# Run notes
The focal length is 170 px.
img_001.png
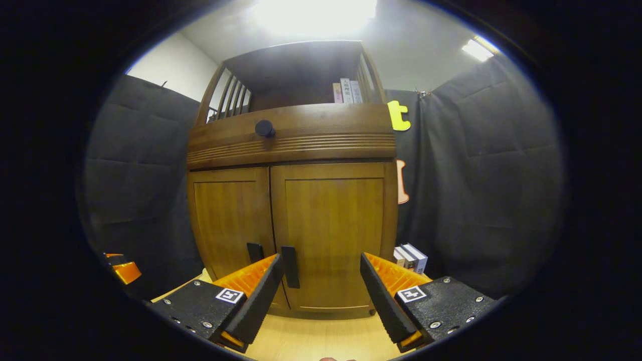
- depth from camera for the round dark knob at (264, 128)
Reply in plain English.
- Relative to the camera, the round dark knob at (264, 128) sits at a depth of 30.3 centimetres.
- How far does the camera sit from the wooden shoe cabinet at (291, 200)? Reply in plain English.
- Measured from the camera, the wooden shoe cabinet at (291, 200) is 33.3 centimetres away.
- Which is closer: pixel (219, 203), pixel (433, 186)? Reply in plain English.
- Of pixel (219, 203) and pixel (433, 186), the lower depth value goes to pixel (219, 203).
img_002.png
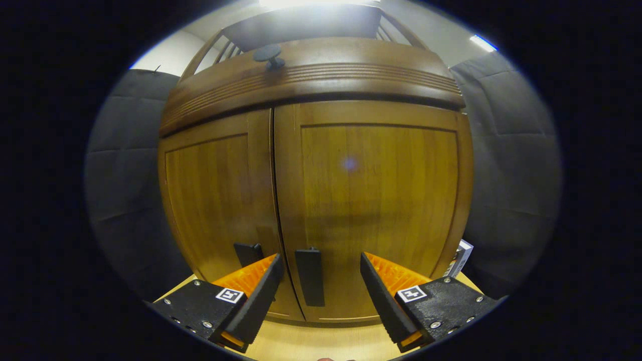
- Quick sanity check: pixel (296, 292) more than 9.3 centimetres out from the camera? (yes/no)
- Yes.
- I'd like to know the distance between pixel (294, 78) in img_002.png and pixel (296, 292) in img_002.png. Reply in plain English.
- The Euclidean distance from pixel (294, 78) in img_002.png to pixel (296, 292) in img_002.png measures 36.6 centimetres.
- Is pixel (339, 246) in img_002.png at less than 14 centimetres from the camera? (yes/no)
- No.
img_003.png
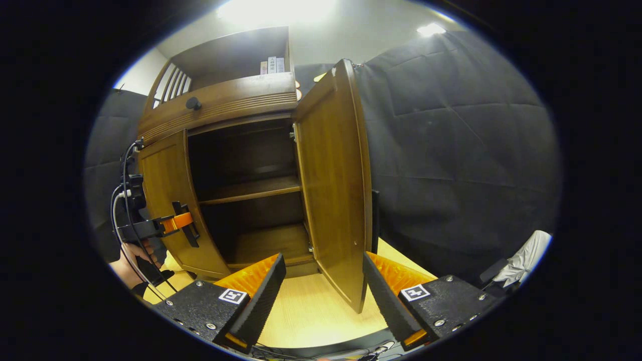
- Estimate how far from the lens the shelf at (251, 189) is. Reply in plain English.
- From the lens, the shelf at (251, 189) is about 45.7 centimetres away.
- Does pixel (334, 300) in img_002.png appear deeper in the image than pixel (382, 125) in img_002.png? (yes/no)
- Yes.
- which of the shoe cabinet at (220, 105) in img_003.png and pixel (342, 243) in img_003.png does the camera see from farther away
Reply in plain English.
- Between pixel (342, 243) in img_003.png and the shoe cabinet at (220, 105) in img_003.png, the one that lies farther from the camera is the shoe cabinet at (220, 105) in img_003.png.
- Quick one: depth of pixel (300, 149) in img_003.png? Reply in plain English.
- The distance between the lens and pixel (300, 149) in img_003.png is 36.8 centimetres.
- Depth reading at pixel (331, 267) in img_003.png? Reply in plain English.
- Pixel (331, 267) in img_003.png lies at roughly 32.7 centimetres from the camera.
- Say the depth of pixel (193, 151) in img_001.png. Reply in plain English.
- The z-distance from the camera to pixel (193, 151) in img_001.png is 34.7 centimetres.
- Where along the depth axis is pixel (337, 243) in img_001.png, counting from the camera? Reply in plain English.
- Measured from the camera, pixel (337, 243) in img_001.png is 33.2 centimetres away.
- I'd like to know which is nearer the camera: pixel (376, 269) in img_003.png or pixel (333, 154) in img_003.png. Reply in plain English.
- Between pixel (376, 269) in img_003.png and pixel (333, 154) in img_003.png, the one closer to the camera is pixel (376, 269) in img_003.png.
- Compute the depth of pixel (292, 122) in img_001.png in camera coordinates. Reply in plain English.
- The scene depth at pixel (292, 122) in img_001.png is 32.8 centimetres.
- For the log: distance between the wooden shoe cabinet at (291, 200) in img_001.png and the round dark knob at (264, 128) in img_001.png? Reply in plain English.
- Measured point to point, the wooden shoe cabinet at (291, 200) in img_001.png and the round dark knob at (264, 128) in img_001.png are 18.4 centimetres apart.
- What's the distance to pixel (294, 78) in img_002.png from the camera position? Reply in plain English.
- Pixel (294, 78) in img_002.png lies at roughly 15.3 centimetres from the camera.
